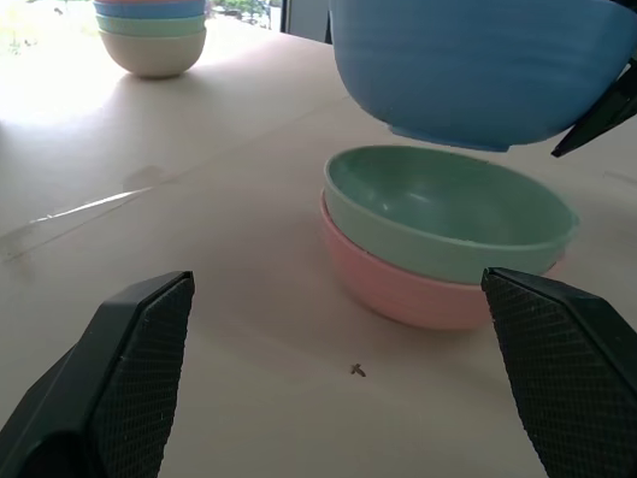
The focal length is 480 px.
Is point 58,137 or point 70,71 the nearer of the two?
point 58,137

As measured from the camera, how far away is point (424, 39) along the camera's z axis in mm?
208

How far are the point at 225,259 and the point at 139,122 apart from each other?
0.838 feet

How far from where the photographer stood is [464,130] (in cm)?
23.4

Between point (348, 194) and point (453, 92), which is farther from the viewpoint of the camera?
point (348, 194)

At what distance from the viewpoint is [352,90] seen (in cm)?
25.7

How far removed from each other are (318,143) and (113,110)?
0.224 m

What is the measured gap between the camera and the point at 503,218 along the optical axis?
28.9cm

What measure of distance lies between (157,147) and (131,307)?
38.8 centimetres

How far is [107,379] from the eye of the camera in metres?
0.061

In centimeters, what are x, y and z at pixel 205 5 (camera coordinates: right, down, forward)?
(-12.8, -26.5, 54.1)

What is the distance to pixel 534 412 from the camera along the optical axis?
0.277 ft

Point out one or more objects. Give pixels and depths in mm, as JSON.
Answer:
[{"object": "pink bowl", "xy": [393, 289], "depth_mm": 231}, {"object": "green bowl", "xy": [441, 200], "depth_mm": 311}]

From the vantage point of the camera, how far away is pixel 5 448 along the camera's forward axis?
54mm

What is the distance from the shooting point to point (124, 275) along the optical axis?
0.284m

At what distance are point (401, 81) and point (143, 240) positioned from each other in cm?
19.3

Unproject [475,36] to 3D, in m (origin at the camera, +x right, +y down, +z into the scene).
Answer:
(0.064, -0.083, 0.199)

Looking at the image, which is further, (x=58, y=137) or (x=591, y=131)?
(x=58, y=137)
